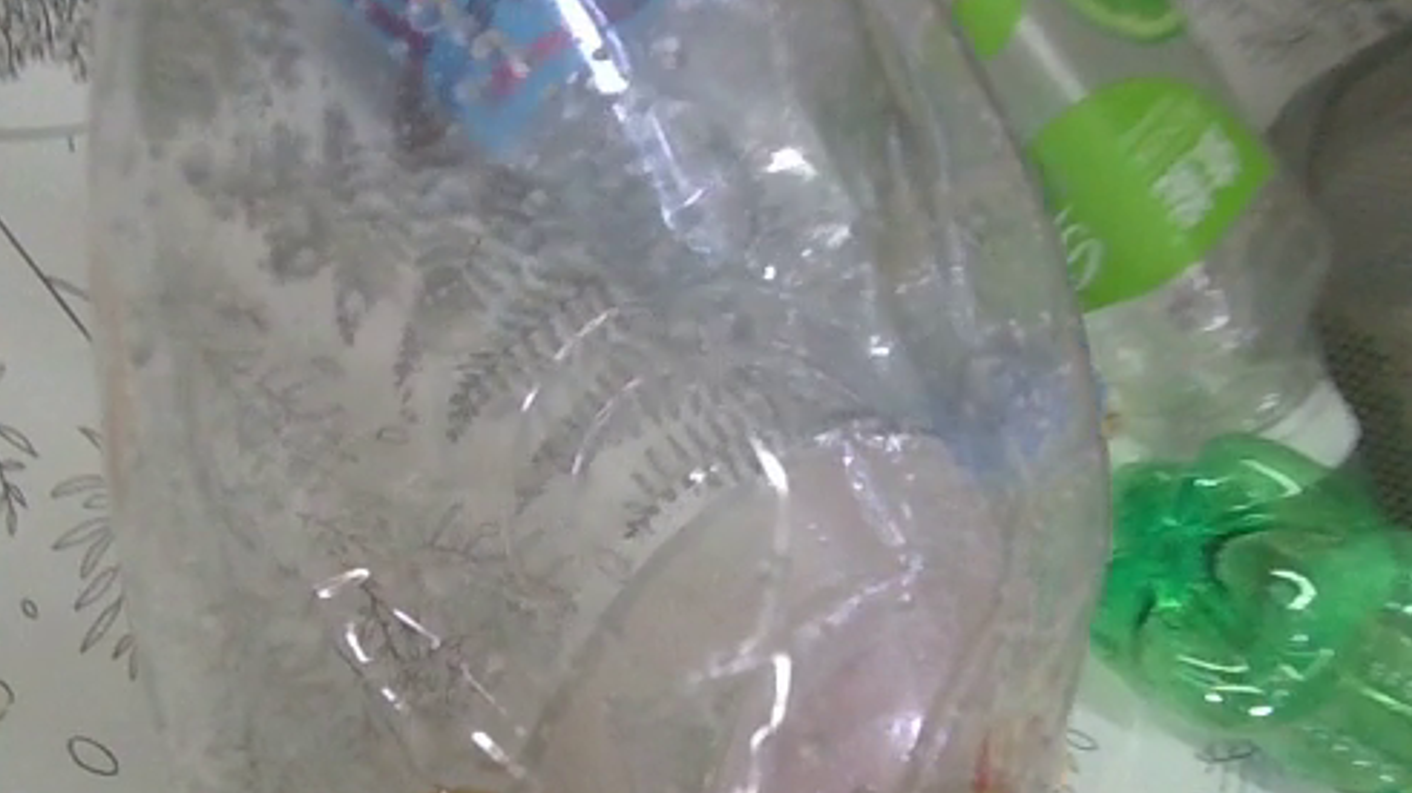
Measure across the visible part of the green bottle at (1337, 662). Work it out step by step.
Real span: about 5.6 cm
Endpoints: (1287, 765), (1402, 530)
Apparent span = sqrt((1402 - 1287)^2 + (765 - 530)^2) = 262 px
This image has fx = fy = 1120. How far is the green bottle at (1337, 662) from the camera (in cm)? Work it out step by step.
Distance from the camera = focal length * real span / apparent span = 1120 * 5.6 / 262 = 23.9 cm
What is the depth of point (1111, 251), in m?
0.225
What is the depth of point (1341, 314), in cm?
29.1
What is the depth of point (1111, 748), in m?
0.255
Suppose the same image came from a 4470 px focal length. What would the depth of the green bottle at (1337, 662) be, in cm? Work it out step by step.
Distance from the camera = focal length * real span / apparent span = 4470 * 5.6 / 262 = 95.5 cm
